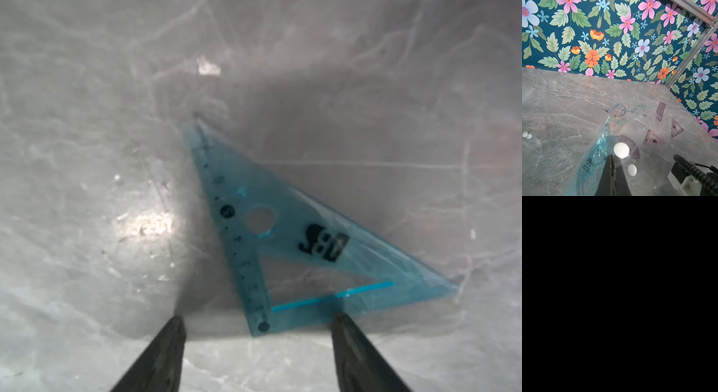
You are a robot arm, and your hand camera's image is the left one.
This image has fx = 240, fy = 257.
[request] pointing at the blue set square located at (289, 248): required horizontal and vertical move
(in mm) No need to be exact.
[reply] 11 to the right, 37 up
